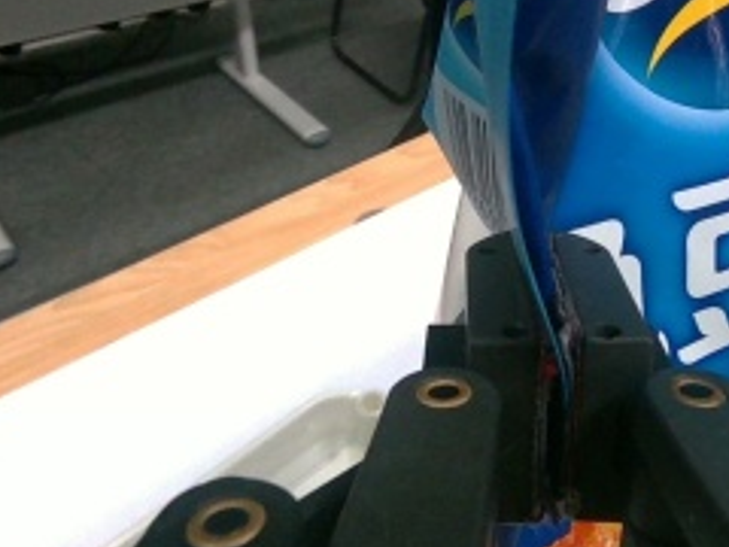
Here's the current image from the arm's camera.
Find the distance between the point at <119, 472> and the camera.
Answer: 1.3 feet
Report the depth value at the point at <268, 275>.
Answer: 1.6 feet
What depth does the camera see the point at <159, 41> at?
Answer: 7.0 feet
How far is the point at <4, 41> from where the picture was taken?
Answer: 5.3 feet
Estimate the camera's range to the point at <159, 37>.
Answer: 7.1 feet
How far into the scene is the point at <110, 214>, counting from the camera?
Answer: 5.1 feet
